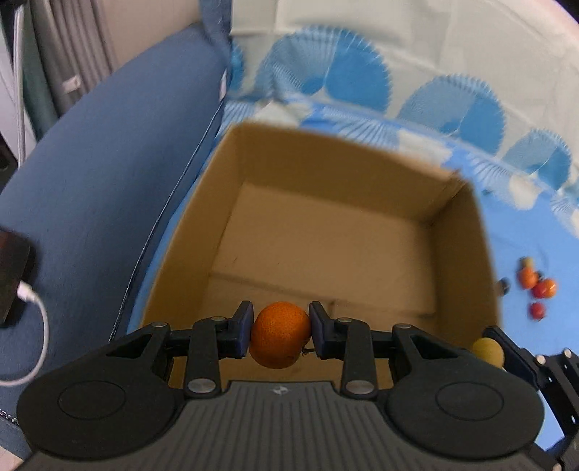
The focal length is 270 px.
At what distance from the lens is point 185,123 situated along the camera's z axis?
331mm

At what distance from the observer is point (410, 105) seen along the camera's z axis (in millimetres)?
441

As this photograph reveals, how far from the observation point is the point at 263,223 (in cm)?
32.4

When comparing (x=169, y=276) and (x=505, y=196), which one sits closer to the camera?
(x=169, y=276)

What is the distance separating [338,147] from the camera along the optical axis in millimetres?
267

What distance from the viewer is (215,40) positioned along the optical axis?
384 millimetres

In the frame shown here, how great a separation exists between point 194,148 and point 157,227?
140 mm

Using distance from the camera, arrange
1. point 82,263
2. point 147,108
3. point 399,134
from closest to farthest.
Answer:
point 82,263 < point 147,108 < point 399,134

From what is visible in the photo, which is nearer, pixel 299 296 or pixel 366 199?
pixel 299 296

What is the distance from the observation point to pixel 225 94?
0.448 metres

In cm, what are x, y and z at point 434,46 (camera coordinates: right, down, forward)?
(28.0, -36.0, 33.8)

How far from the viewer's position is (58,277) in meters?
0.164

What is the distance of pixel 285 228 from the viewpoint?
324mm

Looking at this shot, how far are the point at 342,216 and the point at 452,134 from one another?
1.221ft

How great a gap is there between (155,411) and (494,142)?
703 millimetres

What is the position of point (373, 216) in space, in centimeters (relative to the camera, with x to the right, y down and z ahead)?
(11.9, -3.3, 33.7)

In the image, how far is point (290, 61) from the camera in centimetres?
41.0

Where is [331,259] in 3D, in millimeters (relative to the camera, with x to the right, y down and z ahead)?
(57, 20, 309)

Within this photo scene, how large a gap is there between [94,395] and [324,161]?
28.8 centimetres

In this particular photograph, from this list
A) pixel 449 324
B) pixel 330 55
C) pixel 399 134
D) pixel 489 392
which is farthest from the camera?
pixel 399 134

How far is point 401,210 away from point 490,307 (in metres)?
0.165

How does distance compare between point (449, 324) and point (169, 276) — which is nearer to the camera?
point (169, 276)

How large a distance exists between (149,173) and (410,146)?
1.444 feet
